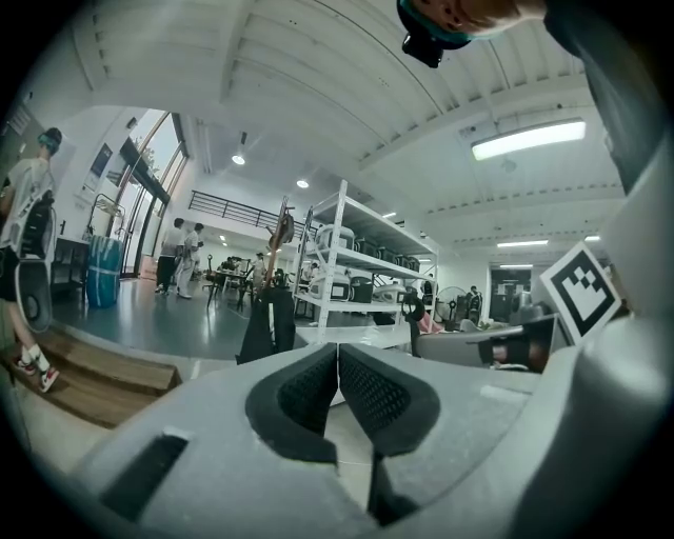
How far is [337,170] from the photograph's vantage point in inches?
79.52

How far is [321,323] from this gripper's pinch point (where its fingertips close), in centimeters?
103.5

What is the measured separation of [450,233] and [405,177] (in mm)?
2491

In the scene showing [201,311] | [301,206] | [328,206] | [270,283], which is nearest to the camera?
[270,283]

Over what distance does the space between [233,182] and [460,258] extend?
9043 millimetres

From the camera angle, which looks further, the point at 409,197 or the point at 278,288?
the point at 409,197

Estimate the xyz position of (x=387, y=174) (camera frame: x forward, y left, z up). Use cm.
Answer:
(221.4, -76.8, 144.0)

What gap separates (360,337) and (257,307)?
4.247ft

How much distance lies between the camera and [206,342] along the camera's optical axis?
1514mm

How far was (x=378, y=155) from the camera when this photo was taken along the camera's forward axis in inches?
70.39

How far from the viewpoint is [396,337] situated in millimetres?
1953

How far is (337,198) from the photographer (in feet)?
4.20

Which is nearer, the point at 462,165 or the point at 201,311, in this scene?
the point at 462,165

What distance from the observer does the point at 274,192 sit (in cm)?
639.8

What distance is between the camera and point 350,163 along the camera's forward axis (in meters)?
2.00

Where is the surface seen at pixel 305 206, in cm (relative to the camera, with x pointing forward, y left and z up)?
(663.1, 137.3, 261.7)

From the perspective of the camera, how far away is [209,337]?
1.64m

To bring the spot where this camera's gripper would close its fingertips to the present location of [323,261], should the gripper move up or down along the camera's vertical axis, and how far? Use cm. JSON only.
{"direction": "up", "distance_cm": 9.4}

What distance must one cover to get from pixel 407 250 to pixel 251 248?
5.80m

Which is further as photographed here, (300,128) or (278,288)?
(300,128)

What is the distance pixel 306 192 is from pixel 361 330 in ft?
20.81

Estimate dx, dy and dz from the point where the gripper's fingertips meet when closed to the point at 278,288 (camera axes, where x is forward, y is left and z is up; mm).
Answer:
(870, 385, -89)

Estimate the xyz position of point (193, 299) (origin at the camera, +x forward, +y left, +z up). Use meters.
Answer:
(2.862, 3.279, -0.747)

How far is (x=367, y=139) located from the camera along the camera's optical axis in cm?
164.3

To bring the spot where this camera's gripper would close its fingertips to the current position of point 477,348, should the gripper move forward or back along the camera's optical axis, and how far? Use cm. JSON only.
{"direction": "back", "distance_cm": 2.3}

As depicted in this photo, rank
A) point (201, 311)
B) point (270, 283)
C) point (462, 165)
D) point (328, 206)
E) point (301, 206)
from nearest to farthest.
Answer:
1. point (270, 283)
2. point (328, 206)
3. point (462, 165)
4. point (201, 311)
5. point (301, 206)

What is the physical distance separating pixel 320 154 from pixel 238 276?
9.353 ft
